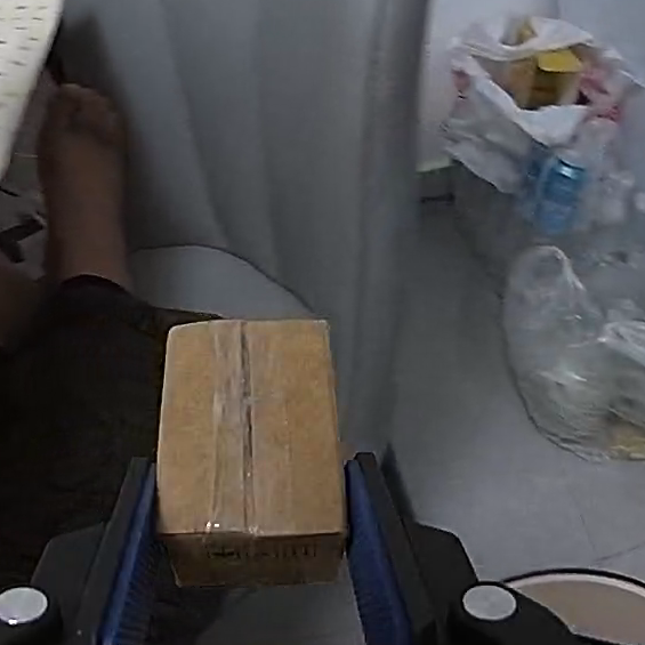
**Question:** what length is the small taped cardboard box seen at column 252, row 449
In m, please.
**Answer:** 0.049 metres

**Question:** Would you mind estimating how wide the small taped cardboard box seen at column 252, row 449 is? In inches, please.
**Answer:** 1.2 inches

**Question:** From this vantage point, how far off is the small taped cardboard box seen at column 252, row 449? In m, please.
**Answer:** 0.116 metres

